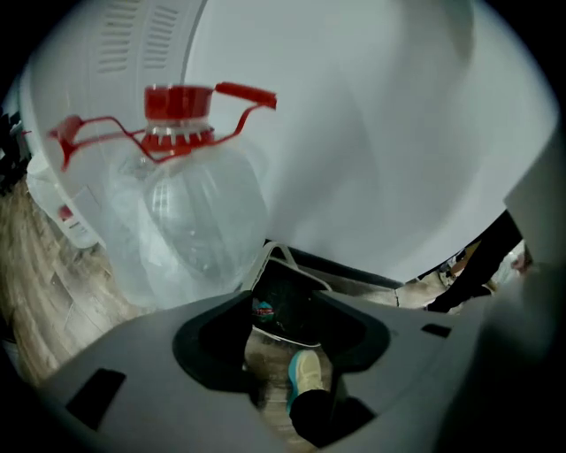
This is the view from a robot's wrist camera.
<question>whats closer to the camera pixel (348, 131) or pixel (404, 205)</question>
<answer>pixel (348, 131)</answer>
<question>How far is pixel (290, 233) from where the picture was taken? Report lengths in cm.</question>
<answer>45.7 cm</answer>
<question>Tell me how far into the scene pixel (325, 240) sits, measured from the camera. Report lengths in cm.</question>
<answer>45.5 cm</answer>
